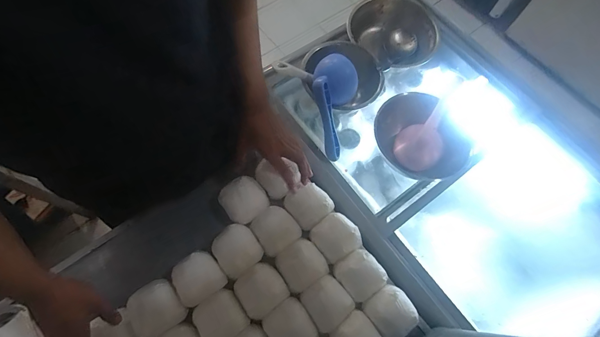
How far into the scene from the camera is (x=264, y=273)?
1.856ft

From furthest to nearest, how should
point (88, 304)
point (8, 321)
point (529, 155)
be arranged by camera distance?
point (529, 155), point (8, 321), point (88, 304)

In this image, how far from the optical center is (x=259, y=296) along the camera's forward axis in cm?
55.2

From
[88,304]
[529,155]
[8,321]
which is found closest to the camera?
[88,304]

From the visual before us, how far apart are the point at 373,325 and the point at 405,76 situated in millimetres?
617

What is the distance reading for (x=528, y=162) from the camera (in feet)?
3.074

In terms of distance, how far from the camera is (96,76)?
602 millimetres

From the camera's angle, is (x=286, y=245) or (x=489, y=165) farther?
(x=489, y=165)

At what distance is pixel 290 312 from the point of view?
1.775 ft

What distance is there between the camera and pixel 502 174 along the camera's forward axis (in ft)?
3.379

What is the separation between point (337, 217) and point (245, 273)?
0.199 metres

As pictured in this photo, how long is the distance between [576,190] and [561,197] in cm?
5.2

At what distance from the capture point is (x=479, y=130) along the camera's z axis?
1.085 meters

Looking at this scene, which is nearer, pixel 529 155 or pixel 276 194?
pixel 276 194

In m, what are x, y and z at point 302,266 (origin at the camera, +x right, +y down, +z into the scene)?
(0.005, 0.180, 0.574)

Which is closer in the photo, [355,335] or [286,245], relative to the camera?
[355,335]

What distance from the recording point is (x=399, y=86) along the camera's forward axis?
845 millimetres

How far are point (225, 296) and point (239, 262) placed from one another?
62 millimetres

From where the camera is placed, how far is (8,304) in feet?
1.865

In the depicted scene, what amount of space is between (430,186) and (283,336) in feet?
1.381

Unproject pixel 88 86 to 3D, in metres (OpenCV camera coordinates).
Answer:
(-0.404, -0.156, 0.593)

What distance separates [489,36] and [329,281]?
2.441 metres

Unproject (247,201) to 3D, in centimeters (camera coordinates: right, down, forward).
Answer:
(-10.1, 6.3, 60.1)
